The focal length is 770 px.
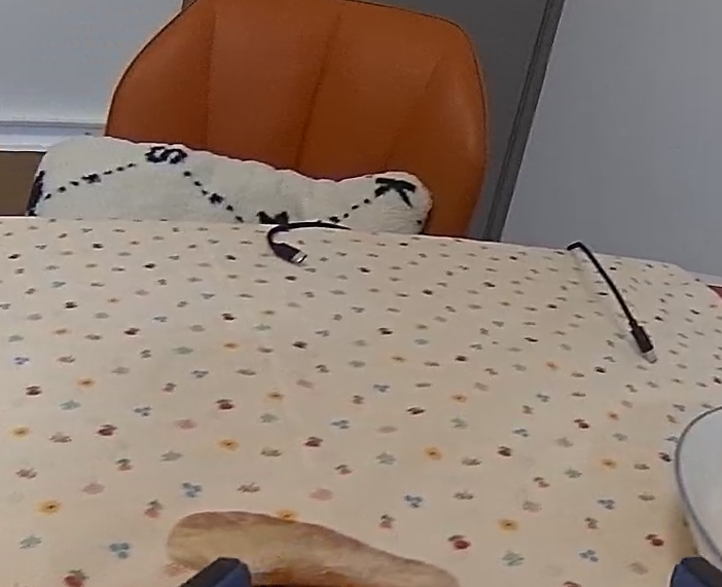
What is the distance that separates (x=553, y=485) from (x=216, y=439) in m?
0.148

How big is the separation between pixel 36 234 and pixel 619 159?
132.3 cm

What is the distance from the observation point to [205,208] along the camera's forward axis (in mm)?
858

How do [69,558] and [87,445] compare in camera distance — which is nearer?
[69,558]

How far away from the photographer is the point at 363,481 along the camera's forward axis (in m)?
0.303

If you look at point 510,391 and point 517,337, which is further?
point 517,337

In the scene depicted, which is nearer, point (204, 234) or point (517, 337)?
point (517, 337)

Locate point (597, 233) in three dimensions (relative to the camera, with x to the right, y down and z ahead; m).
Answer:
(0.506, -0.136, 1.604)

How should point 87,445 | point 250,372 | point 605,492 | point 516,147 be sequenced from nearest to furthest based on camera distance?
point 87,445 → point 605,492 → point 250,372 → point 516,147

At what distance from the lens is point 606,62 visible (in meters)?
1.601

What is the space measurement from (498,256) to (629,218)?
102.1cm

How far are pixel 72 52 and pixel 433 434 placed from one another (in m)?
1.526

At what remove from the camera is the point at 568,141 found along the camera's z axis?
1737 millimetres

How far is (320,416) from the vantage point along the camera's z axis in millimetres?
345

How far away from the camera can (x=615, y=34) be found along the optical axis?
156.8 centimetres

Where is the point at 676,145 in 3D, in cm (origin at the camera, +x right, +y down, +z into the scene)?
(59.5, -29.8, 136.9)

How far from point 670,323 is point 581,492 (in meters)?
0.257

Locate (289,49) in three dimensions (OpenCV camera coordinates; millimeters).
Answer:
(-98, -318, 964)

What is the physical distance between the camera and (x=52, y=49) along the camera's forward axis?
5.084ft

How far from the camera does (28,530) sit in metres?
0.245

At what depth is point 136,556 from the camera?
0.245 metres

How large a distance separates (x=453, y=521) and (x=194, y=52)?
805mm

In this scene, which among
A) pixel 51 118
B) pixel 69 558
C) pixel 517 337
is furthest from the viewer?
pixel 51 118
